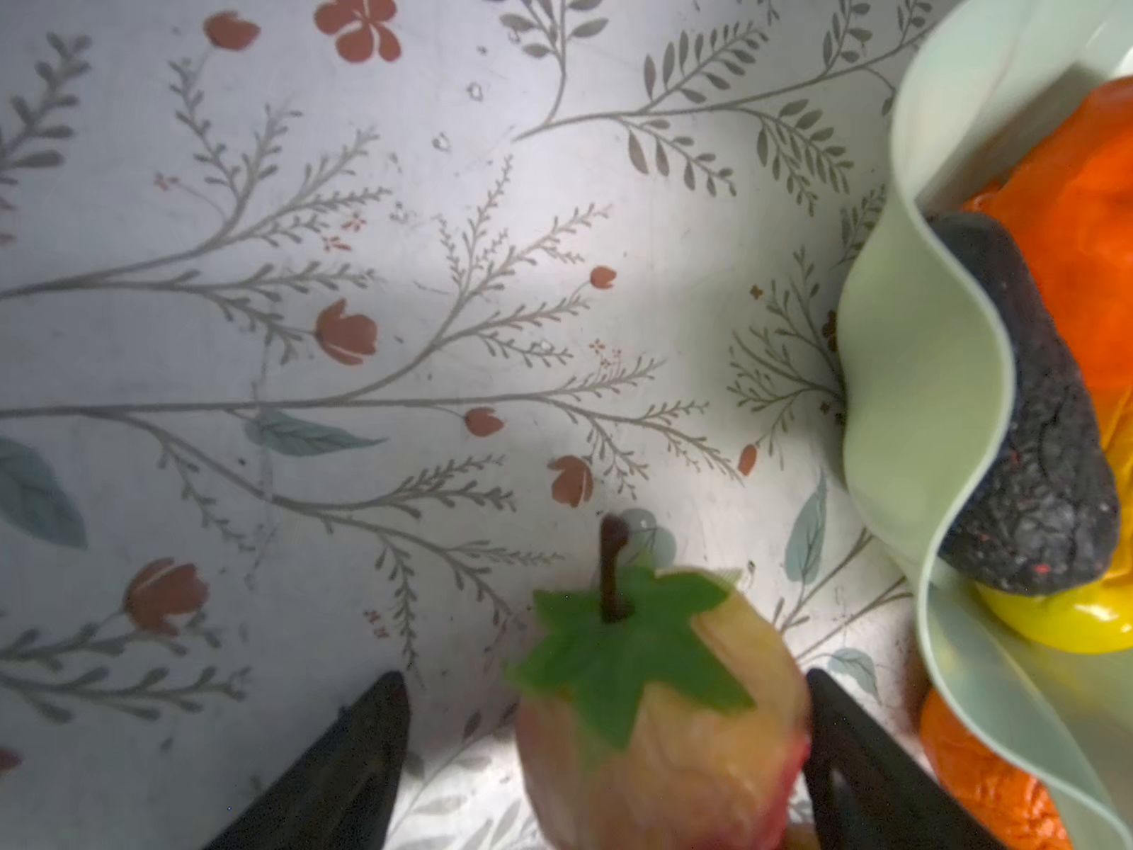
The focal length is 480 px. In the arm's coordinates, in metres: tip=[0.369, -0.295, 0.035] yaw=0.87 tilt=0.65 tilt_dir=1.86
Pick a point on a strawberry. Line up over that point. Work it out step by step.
Strawberry: at (662, 752)
Where the gripper would land: (597, 700)
Gap right in the image ≈ -0.002 m
Gap up in the image ≈ 0.006 m, after correcting for the viewing angle (in raw pixels, the point is below the landing spot)
Image right, in the arm's axes = (cos(yaw), sin(yaw)) = (cos(0.87), sin(0.87)) = (0.645, 0.764)
Image up, in the arm's axes = (-sin(yaw), cos(yaw)) = (-0.764, 0.645)
Move = gap right × image right + gap up × image up = -0.002 × (0.645, 0.764) + 0.006 × (-0.764, 0.645) = (-0.006, 0.002) m
Target = tip + move = (0.369, -0.295) + (-0.006, 0.002) = (0.363, -0.293) m
Distance to move = √((-0.006)² + 0.002²) = 0.006 m
Lined up before moving (within 0.02 m)? 0.006 < 0.02, so yes
